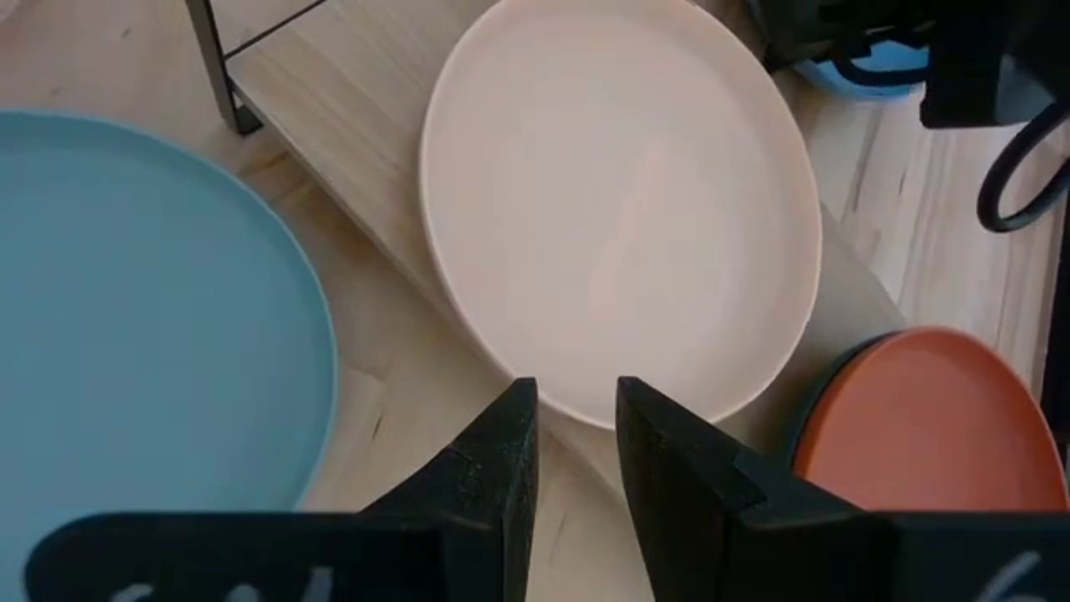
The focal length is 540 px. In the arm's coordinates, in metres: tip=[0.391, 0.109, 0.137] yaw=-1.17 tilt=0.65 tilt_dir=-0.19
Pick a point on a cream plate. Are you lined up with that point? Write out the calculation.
Cream plate: pixel (622, 211)
Where the gripper would land if it went straight down: (430, 394)
Offset right in the image ≈ 0.076 m
Offset up in the image ≈ 0.082 m
Image right, in the arm's axes = (cos(yaw), sin(yaw)) = (cos(-1.17), sin(-1.17)) = (0.390, -0.921)
Image up, in the arm's axes = (-sin(yaw), cos(yaw)) = (0.921, 0.390)
Move = offset right × image right + offset up × image up = 0.076 × (0.390, -0.921) + 0.082 × (0.921, 0.390) = (0.105, -0.038) m
New position = tip + move = (0.391, 0.109) + (0.105, -0.038) = (0.496, 0.071) m
Distance to move = √(0.105² + (-0.038)²) = 0.112 m
Lined up (within 0.02 m)? 0.112 ≥ 0.02, so no
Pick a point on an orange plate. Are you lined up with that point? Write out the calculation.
Orange plate: pixel (927, 437)
Where the gripper would land if it went straight down: (430, 394)
Offset right in the image ≈ 0.248 m
Offset up in the image ≈ -0.022 m
Image right, in the arm's axes = (cos(yaw), sin(yaw)) = (cos(-1.17), sin(-1.17)) = (0.390, -0.921)
Image up, in the arm's axes = (-sin(yaw), cos(yaw)) = (0.921, 0.390)
Move = offset right × image right + offset up × image up = 0.248 × (0.390, -0.921) + (-0.022) × (0.921, 0.390) = (0.076, -0.237) m
New position = tip + move = (0.391, 0.109) + (0.076, -0.237) = (0.467, -0.128) m
Distance to move = √(0.076² + (-0.237)²) = 0.249 m
Lined up (within 0.02 m)? 0.249 ≥ 0.02, so no
